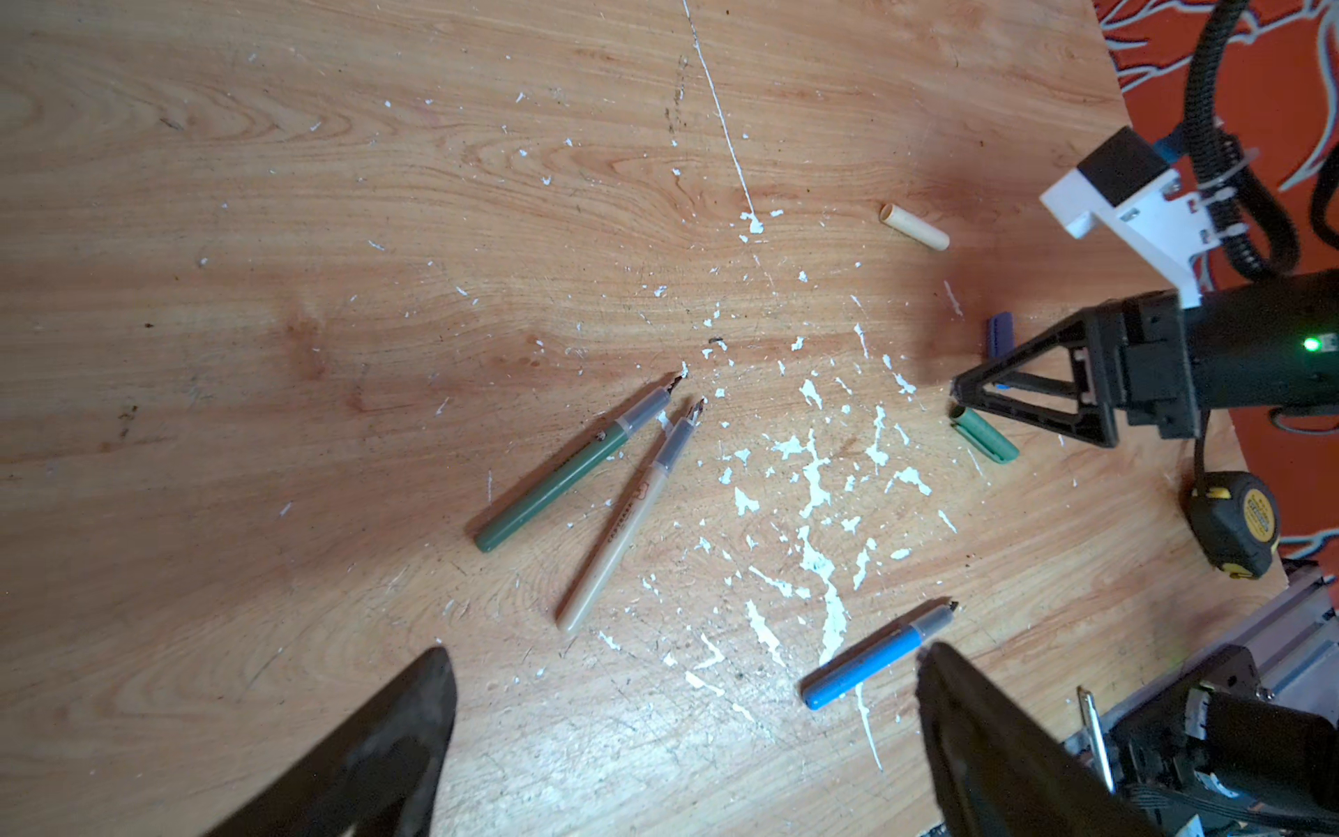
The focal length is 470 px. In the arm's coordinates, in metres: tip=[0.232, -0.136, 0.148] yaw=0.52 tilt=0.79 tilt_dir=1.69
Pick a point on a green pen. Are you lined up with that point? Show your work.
Green pen: at (564, 473)
Going straight down, the gripper lands at: (567, 595)
Error right in the picture ≈ -0.004 m
Error up in the picture ≈ 0.051 m
Picture right, in the arm's axes = (cos(yaw), sin(yaw)) = (cos(0.52), sin(0.52)) = (0.868, 0.497)
Picture up, in the arm's axes = (-sin(yaw), cos(yaw)) = (-0.497, 0.868)
Move = error right * picture right + error up * picture up = -0.004 * (0.868, 0.497) + 0.051 * (-0.497, 0.868) = (-0.029, 0.042) m
Goal = tip + move = (0.232, -0.136) + (-0.029, 0.042) = (0.203, -0.094) m
Length of the move = sqrt((-0.029)^2 + 0.042^2) = 0.051 m
Lined up (within 0.02 m)? 0.051 >= 0.02, so no
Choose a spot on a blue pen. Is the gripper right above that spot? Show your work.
Blue pen: at (869, 662)
Going straight down, the gripper lands at: (567, 595)
Error right in the picture ≈ 0.165 m
Error up in the picture ≈ -0.040 m
Picture right, in the arm's axes = (cos(yaw), sin(yaw)) = (cos(0.52), sin(0.52)) = (0.868, 0.497)
Picture up, in the arm's axes = (-sin(yaw), cos(yaw)) = (-0.497, 0.868)
Move = error right * picture right + error up * picture up = 0.165 * (0.868, 0.497) + (-0.040) * (-0.497, 0.868) = (0.163, 0.047) m
Goal = tip + move = (0.232, -0.136) + (0.163, 0.047) = (0.395, -0.089) m
Length of the move = sqrt(0.163^2 + 0.047^2) = 0.170 m
Lined up (within 0.02 m)? 0.170 >= 0.02, so no
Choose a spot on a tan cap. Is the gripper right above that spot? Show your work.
Tan cap: at (916, 228)
Going straight down, the gripper lands at: (567, 595)
Error right in the picture ≈ 0.238 m
Error up in the picture ≈ 0.225 m
Picture right, in the arm's axes = (cos(yaw), sin(yaw)) = (cos(0.52), sin(0.52)) = (0.868, 0.497)
Picture up, in the arm's axes = (-sin(yaw), cos(yaw)) = (-0.497, 0.868)
Move = error right * picture right + error up * picture up = 0.238 * (0.868, 0.497) + 0.225 * (-0.497, 0.868) = (0.095, 0.314) m
Goal = tip + move = (0.232, -0.136) + (0.095, 0.314) = (0.327, 0.178) m
Length of the move = sqrt(0.095^2 + 0.314^2) = 0.328 m
Lined up (within 0.02 m)? 0.328 >= 0.02, so no
